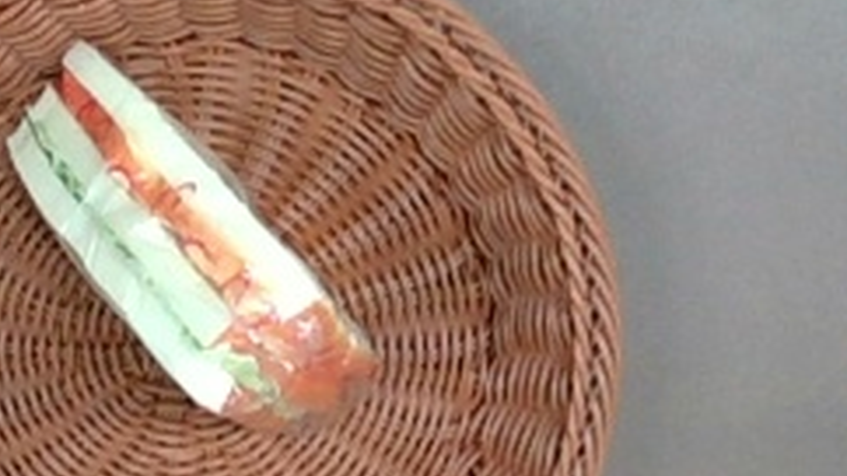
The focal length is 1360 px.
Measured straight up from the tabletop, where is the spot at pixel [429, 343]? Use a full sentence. Measured up from the tabletop, the spot at pixel [429, 343] is at 1.7 cm.
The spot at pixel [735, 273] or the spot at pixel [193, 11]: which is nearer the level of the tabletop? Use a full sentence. Of the spot at pixel [735, 273] and the spot at pixel [193, 11], the spot at pixel [735, 273] is lower.
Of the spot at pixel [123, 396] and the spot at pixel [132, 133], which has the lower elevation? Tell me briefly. The one that's lower is the spot at pixel [123, 396].
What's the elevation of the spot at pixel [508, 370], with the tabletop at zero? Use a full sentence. Measured up from the tabletop, the spot at pixel [508, 370] is at 2.4 cm.
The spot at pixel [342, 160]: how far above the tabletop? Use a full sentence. Relative to the tabletop, the height of the spot at pixel [342, 160] is 1.7 cm.
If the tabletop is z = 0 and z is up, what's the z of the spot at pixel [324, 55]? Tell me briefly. The spot at pixel [324, 55] is 2.3 cm above the tabletop.
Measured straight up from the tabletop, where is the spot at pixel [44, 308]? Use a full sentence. Measured up from the tabletop, the spot at pixel [44, 308] is at 1.7 cm.
